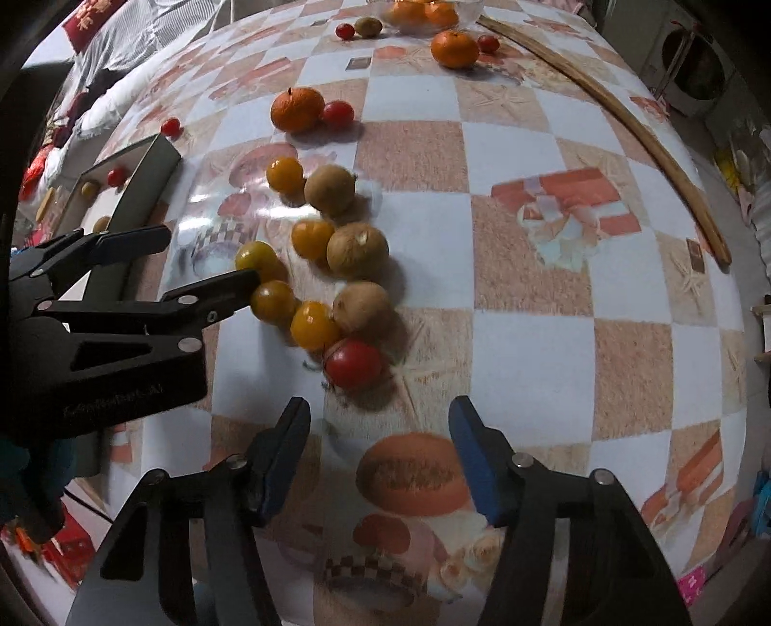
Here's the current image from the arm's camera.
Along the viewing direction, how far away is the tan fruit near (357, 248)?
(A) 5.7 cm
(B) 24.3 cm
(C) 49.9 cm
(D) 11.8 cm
D
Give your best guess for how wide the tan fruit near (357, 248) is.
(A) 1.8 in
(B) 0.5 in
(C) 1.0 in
C
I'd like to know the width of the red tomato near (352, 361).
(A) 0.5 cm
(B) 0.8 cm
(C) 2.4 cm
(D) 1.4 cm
C
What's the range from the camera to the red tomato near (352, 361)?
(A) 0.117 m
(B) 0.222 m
A
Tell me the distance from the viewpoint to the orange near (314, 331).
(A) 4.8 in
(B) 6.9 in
A
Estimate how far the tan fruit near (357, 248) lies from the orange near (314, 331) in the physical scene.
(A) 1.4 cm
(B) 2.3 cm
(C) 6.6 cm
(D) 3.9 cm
D
